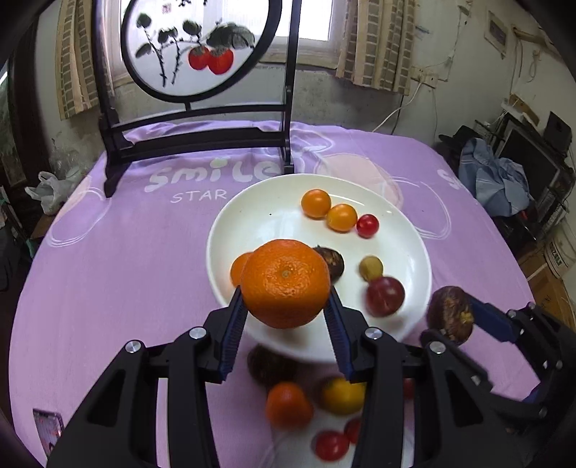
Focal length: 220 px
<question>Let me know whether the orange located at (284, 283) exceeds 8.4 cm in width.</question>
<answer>no</answer>
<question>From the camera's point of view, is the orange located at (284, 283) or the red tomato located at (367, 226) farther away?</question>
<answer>red tomato</answer>
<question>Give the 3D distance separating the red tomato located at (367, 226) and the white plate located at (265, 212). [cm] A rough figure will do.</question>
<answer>13</answer>
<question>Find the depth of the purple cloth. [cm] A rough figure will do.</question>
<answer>22</answer>
